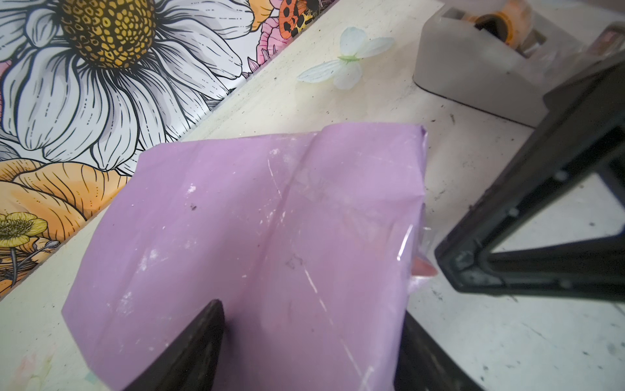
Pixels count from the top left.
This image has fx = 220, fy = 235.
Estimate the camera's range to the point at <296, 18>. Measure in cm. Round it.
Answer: About 37cm.
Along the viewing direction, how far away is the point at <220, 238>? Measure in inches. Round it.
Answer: It's about 5in away.
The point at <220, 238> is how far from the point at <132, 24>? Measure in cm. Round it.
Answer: Estimated: 29cm.
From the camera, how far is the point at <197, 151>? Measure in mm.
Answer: Approximately 151mm.
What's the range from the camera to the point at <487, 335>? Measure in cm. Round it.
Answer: Close to 12cm.
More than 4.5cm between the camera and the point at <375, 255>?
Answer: yes
